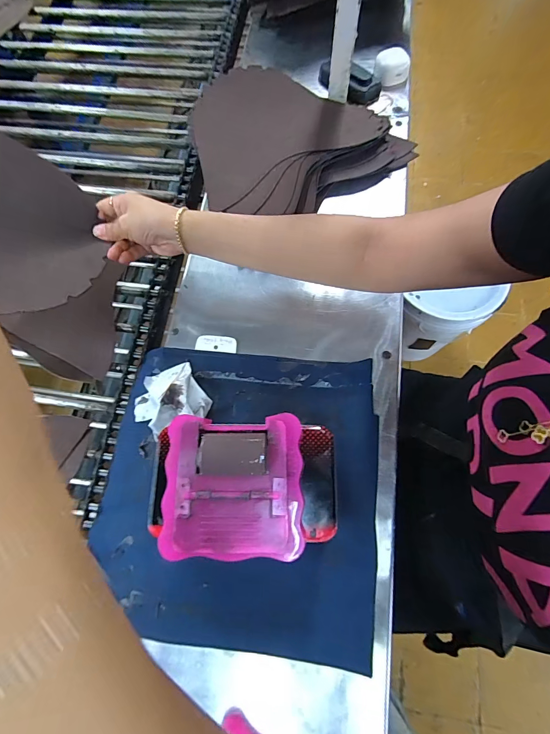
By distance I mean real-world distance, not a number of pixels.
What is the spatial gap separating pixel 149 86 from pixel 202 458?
0.701m

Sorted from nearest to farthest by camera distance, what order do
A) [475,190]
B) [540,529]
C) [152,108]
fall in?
[540,529], [152,108], [475,190]

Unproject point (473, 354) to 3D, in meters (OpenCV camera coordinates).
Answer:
(0.662, -0.042, 1.176)

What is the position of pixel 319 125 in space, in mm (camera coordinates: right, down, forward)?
(66, -363, 524)

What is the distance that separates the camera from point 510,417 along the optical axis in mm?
256

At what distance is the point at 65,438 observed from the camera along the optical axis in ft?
1.404

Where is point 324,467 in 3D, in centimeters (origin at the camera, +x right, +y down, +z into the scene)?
(4.3, 8.7, 30.5)

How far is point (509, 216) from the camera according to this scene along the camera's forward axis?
25.0 cm

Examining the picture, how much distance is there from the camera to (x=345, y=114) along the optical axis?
20.98 inches

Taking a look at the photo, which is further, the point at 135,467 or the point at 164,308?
the point at 164,308

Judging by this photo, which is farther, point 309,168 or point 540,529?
point 309,168

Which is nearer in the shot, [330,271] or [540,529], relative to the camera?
[540,529]

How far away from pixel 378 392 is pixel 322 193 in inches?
11.82

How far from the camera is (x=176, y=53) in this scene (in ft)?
2.138

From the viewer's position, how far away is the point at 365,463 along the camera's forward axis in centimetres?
39.3

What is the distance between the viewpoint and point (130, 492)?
0.388 meters

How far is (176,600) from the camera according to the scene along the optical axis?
1.133 ft

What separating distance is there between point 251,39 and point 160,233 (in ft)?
1.642

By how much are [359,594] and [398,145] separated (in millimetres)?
592

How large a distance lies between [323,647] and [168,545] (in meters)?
0.203

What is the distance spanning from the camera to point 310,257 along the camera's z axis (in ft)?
1.270

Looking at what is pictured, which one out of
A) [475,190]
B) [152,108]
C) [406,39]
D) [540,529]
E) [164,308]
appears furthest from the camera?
[475,190]

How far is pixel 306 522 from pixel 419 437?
220 mm
